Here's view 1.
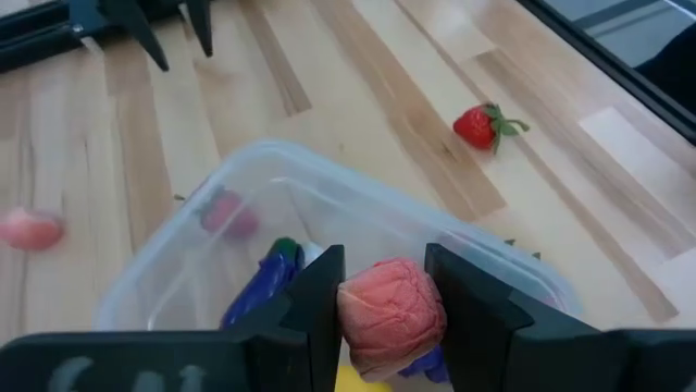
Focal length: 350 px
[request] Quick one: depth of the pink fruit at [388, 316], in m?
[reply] about 0.083m
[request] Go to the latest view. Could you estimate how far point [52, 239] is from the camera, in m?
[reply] about 0.262m
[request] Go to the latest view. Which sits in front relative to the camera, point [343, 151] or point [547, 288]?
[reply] point [547, 288]
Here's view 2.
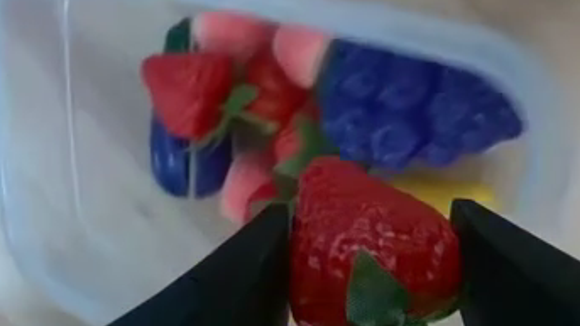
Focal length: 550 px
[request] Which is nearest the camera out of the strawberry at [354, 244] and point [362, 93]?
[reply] the strawberry at [354, 244]
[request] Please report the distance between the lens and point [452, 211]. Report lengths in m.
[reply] about 0.103m
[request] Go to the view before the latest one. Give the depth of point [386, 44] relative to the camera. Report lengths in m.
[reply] about 0.337m
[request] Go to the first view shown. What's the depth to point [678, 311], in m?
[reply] about 0.200m
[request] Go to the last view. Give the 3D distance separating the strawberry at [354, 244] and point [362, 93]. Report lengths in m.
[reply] about 0.078m
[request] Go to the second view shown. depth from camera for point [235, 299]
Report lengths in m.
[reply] about 0.068m
